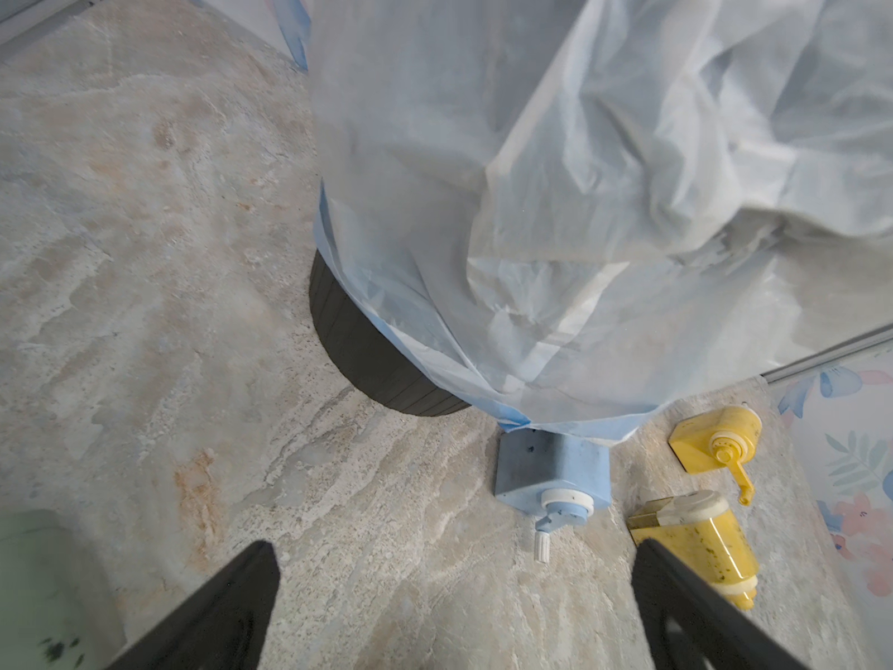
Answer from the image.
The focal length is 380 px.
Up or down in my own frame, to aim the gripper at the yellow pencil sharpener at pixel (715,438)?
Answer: Down.
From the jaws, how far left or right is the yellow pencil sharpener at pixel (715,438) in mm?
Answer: 296 mm right.
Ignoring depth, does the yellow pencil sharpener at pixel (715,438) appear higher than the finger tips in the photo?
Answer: Yes.
